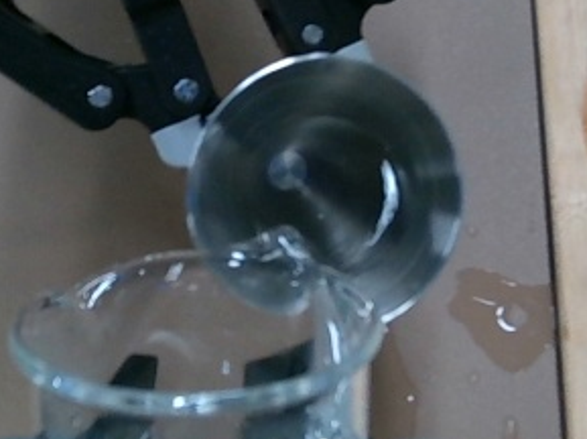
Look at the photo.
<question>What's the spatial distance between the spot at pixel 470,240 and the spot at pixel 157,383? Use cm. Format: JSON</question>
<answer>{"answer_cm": 16}</answer>
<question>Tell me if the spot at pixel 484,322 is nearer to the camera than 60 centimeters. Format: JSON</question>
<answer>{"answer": true}</answer>
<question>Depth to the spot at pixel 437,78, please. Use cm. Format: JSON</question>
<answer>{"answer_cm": 29}</answer>
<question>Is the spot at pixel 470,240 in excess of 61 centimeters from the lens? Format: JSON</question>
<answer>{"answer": false}</answer>
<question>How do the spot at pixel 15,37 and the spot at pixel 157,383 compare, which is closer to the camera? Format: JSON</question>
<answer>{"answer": "spot at pixel 157,383"}</answer>
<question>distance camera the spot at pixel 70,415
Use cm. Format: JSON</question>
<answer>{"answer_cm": 12}</answer>
